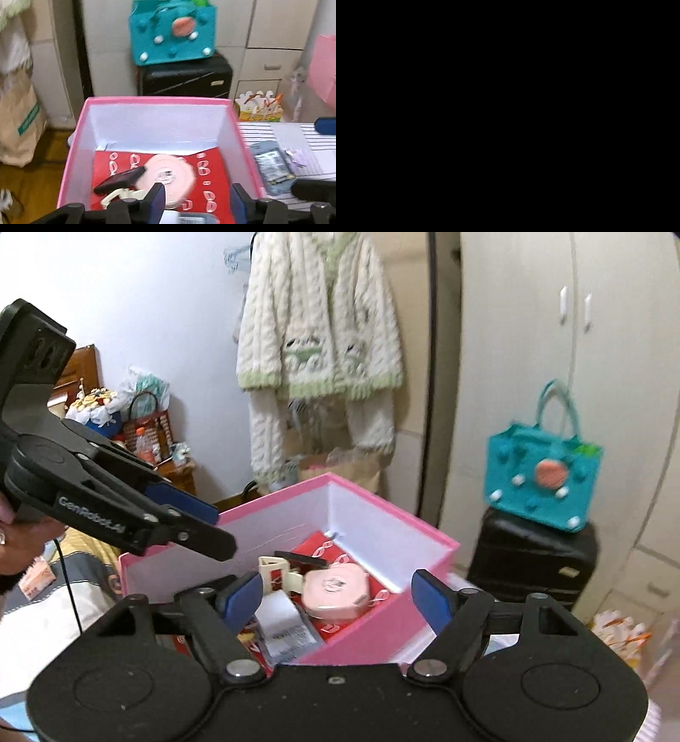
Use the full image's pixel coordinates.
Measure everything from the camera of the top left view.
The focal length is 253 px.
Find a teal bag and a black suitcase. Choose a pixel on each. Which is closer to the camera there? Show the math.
Teal bag: at (173, 30), depth ~ 76.7 cm
Black suitcase: at (185, 80), depth ~ 88.5 cm
Comparison: 76.7 < 88.5
Closer: teal bag
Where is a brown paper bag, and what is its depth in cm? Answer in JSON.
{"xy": [11, 120], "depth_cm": 81.2}
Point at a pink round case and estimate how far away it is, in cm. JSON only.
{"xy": [169, 176], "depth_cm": 33.2}
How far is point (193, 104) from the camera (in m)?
0.353
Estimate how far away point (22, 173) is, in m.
1.055
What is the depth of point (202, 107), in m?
0.356
